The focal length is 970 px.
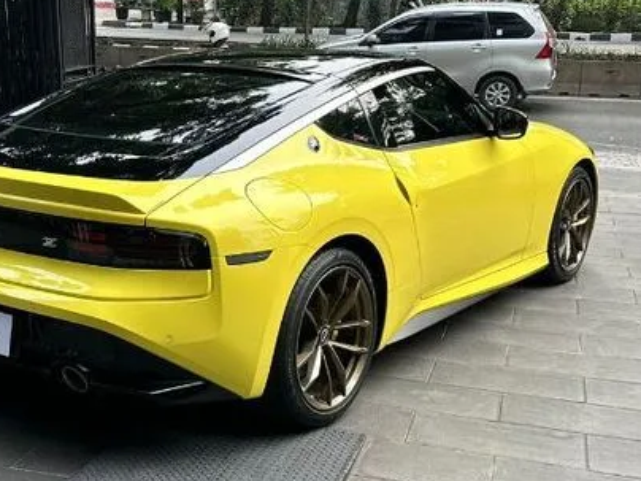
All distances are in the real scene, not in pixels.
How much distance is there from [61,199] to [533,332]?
2711mm

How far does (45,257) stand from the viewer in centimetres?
321

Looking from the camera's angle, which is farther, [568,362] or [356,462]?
[568,362]

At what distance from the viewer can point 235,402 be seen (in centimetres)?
352

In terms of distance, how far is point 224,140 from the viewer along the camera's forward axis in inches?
137

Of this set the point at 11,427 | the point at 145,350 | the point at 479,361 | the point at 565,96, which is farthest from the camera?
the point at 565,96

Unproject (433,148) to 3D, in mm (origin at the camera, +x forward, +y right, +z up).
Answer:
(4396, 505, 413)

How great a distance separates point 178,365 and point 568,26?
26761mm

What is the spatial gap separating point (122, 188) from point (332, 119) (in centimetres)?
104

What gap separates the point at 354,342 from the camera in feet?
12.6

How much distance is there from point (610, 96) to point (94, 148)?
15.6m

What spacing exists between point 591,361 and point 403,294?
3.53 feet

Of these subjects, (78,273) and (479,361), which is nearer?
(78,273)

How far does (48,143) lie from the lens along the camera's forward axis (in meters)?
3.62

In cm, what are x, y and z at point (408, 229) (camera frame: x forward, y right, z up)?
(407, 36, 5)

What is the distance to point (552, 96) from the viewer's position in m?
17.8

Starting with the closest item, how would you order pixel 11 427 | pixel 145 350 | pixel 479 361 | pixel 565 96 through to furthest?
pixel 145 350, pixel 11 427, pixel 479 361, pixel 565 96

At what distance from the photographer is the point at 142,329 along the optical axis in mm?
3040

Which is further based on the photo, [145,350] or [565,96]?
[565,96]

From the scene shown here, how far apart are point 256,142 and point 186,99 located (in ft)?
1.96

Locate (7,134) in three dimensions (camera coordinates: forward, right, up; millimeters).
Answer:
(3809, -1259, 427)

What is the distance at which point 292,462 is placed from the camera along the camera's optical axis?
3399 millimetres

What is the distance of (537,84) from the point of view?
47.9 ft
